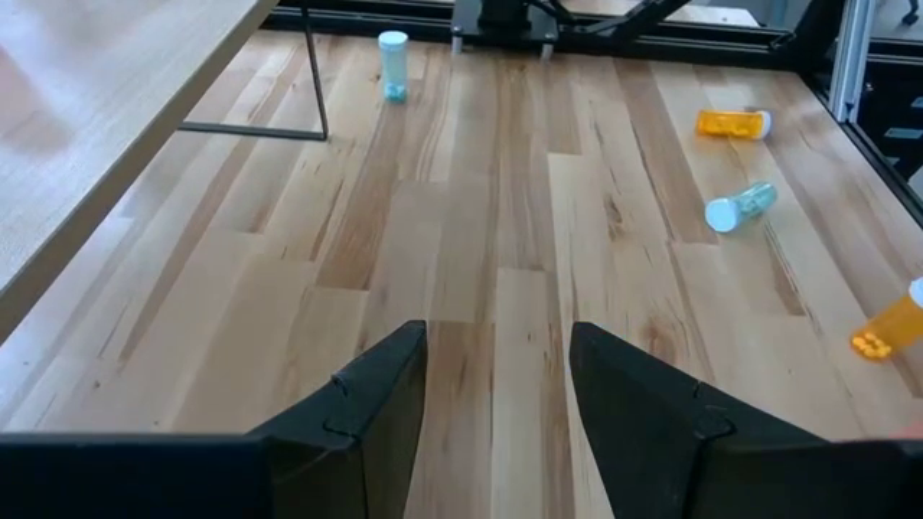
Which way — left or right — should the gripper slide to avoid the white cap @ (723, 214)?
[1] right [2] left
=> 2
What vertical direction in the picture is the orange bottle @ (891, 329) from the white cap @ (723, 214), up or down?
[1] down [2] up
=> 1
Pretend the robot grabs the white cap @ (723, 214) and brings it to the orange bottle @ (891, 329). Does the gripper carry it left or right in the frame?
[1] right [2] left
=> 1
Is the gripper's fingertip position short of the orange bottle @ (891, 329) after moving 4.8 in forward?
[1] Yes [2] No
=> 1
